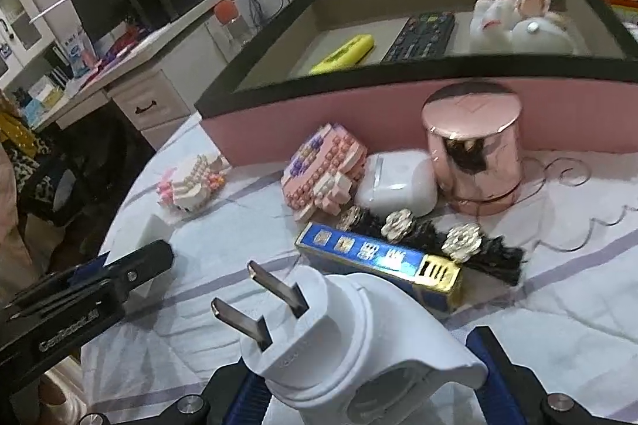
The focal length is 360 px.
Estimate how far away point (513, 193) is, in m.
0.167
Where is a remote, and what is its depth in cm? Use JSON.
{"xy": [420, 34], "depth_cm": 26.2}
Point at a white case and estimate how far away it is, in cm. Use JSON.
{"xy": [396, 189], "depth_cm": 17.5}
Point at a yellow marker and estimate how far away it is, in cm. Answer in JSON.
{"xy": [343, 53], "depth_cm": 28.1}
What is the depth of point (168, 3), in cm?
80.4
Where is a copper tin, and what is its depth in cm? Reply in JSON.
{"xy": [473, 148], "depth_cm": 14.4}
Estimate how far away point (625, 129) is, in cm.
15.4
